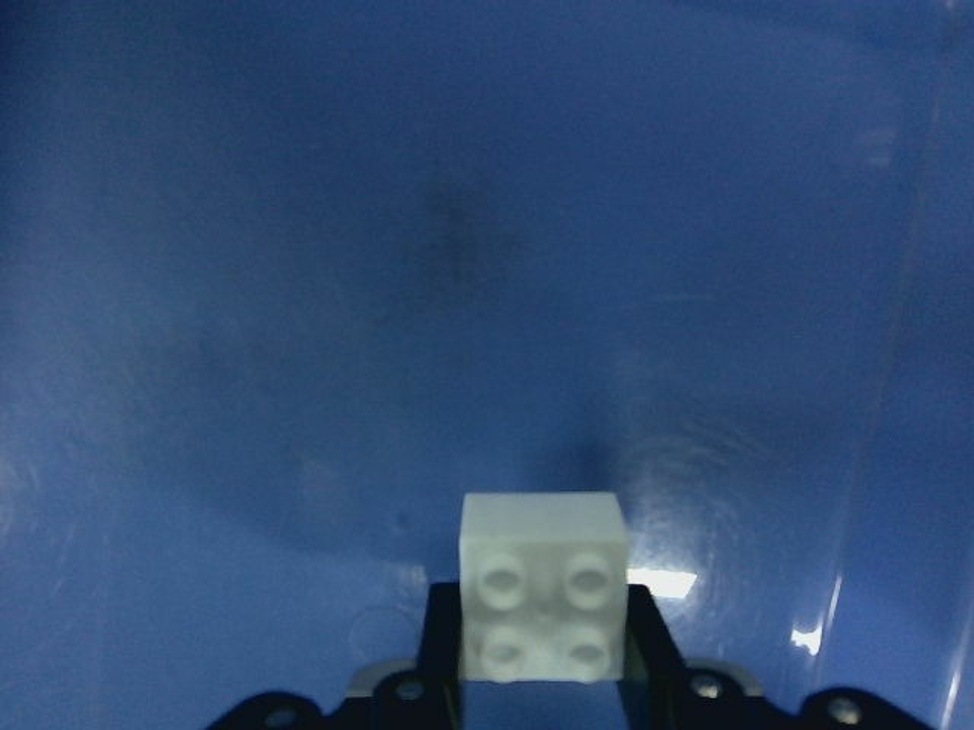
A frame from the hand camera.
Tell me if the block would slide into a 10 millimetres opening without touching the sides.
no
